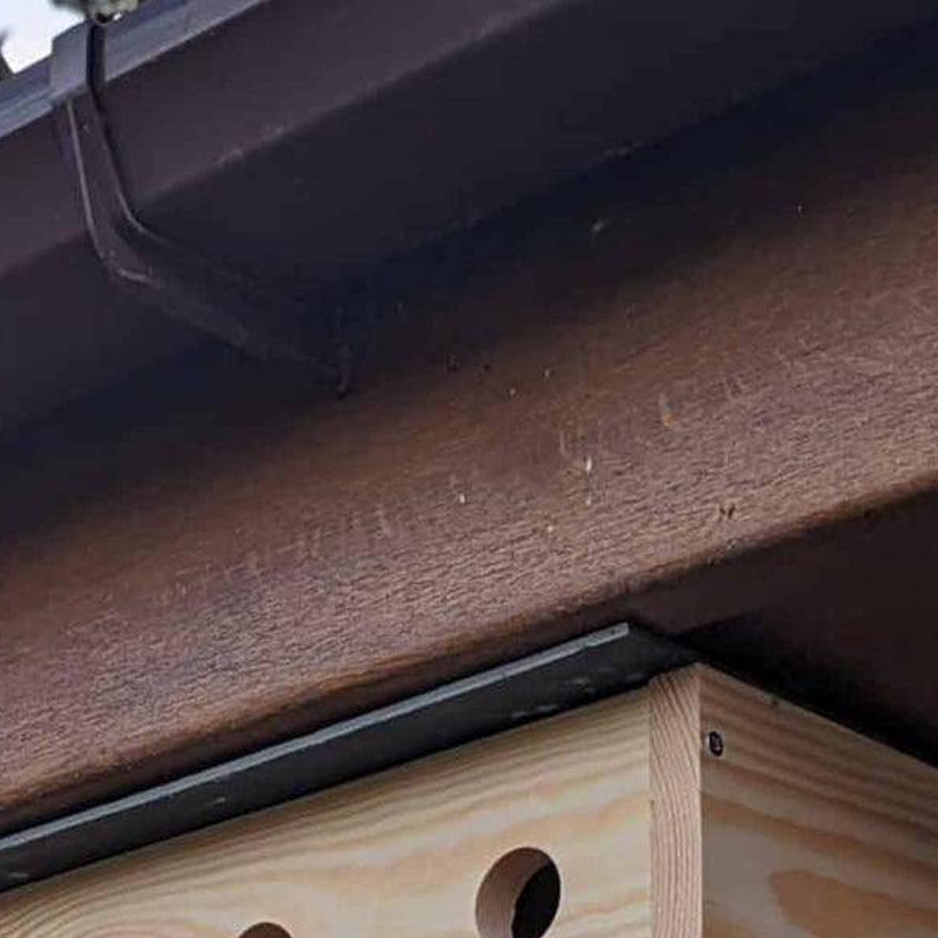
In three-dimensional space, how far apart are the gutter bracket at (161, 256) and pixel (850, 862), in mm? approx 286 millimeters
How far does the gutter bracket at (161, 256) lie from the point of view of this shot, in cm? About 146.5 centimeters.
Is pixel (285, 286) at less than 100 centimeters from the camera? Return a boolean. False
